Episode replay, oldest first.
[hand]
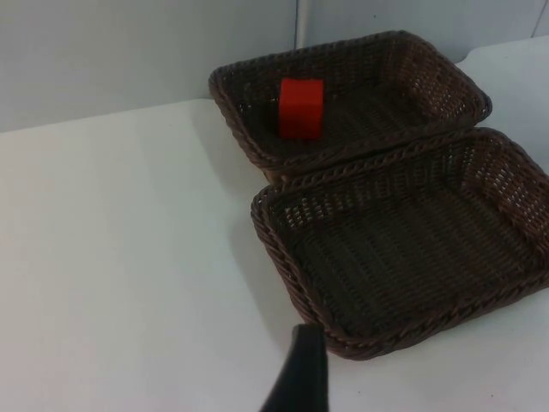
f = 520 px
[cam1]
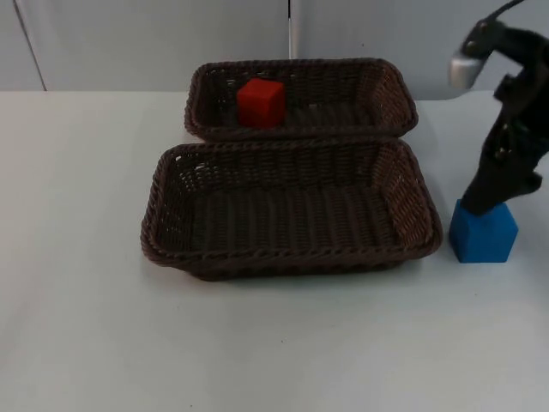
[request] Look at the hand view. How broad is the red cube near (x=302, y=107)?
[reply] around 4.9 centimeters
